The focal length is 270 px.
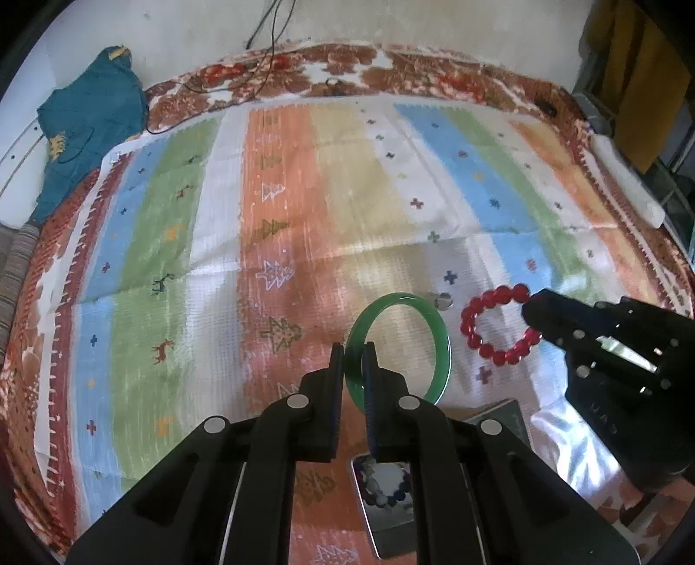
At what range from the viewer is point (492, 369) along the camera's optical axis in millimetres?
245

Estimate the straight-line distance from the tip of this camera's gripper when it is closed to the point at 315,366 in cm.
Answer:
12.2

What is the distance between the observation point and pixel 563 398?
221 mm

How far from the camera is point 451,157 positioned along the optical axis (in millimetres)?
406

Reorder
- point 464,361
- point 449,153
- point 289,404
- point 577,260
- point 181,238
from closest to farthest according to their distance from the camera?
point 289,404 < point 464,361 < point 181,238 < point 577,260 < point 449,153

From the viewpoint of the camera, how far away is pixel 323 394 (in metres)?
0.08

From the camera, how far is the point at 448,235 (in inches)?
12.53

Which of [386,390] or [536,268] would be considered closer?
[386,390]

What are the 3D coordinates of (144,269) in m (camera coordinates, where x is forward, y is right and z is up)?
(0.268, -0.268, 0.022)

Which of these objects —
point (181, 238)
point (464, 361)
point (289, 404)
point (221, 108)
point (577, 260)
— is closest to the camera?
point (289, 404)

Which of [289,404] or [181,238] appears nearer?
[289,404]

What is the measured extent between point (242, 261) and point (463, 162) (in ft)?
1.28

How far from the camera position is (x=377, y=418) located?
0.07 meters

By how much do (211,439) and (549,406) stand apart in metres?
0.32

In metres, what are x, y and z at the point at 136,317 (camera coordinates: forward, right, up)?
(0.239, -0.257, -0.037)

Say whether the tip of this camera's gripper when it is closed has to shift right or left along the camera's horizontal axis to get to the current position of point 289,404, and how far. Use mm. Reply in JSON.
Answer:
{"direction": "left", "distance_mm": 19}

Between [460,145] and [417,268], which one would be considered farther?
[460,145]

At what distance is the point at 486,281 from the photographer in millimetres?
292

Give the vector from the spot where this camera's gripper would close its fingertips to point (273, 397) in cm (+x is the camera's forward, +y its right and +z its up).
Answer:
(8.8, -7.1, -6.4)

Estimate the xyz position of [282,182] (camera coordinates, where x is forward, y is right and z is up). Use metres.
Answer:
(0.347, -0.099, 0.147)

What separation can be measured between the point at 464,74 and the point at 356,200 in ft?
2.27

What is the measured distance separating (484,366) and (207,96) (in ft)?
2.65

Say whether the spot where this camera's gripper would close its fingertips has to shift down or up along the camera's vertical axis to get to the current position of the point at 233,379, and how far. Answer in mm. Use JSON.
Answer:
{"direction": "down", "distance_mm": 52}

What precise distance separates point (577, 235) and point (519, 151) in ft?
0.81

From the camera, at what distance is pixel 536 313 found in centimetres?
13.6

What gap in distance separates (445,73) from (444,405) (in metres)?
0.85

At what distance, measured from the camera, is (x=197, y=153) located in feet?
1.23
